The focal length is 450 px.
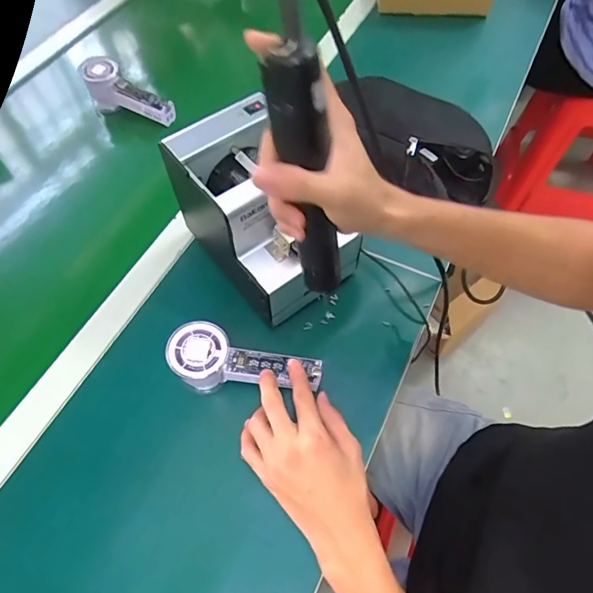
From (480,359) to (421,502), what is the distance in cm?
80.7

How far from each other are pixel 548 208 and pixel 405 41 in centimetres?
84.3

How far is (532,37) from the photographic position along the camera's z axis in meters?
0.839

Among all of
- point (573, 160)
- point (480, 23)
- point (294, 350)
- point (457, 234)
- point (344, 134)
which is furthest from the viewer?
point (573, 160)

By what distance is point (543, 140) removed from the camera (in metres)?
1.329

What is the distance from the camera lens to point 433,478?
581 mm

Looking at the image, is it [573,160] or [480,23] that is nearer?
[480,23]

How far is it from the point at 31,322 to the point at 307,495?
1.976ft

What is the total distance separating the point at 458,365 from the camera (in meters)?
1.294

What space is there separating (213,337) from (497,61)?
80.3cm

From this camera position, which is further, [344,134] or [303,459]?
[303,459]

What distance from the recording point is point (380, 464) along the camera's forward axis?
617 millimetres

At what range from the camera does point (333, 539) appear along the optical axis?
1.159ft

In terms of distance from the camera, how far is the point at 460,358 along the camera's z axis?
1286mm

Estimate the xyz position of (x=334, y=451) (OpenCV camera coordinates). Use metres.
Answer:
(0.032, 0.129, 0.370)

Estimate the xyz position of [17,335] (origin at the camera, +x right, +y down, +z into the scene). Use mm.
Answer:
(-463, 64, 739)

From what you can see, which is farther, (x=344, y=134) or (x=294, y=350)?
(x=294, y=350)

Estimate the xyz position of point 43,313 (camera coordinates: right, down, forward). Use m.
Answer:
(-0.425, 0.029, 0.749)

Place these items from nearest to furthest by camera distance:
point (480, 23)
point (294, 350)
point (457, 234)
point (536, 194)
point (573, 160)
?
point (457, 234)
point (294, 350)
point (480, 23)
point (536, 194)
point (573, 160)

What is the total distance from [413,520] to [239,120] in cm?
54.1

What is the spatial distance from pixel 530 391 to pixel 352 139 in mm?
1257

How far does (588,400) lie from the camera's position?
1295 millimetres

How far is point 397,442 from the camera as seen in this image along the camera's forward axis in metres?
0.603
